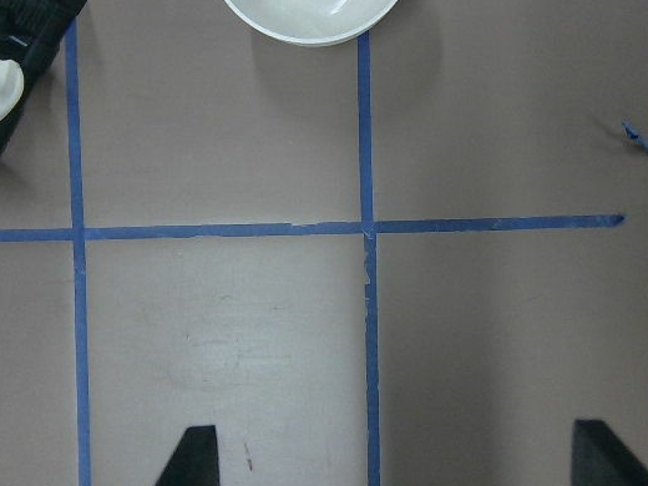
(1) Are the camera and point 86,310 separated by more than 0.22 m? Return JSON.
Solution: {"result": true}
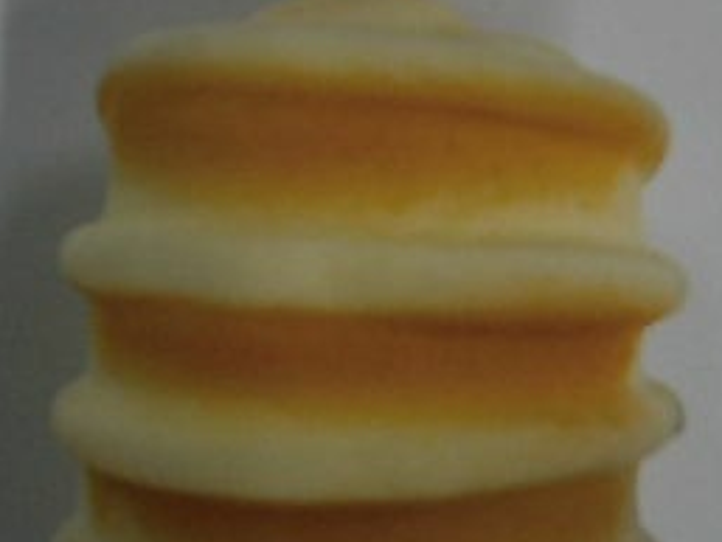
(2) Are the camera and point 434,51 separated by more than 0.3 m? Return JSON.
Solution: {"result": false}
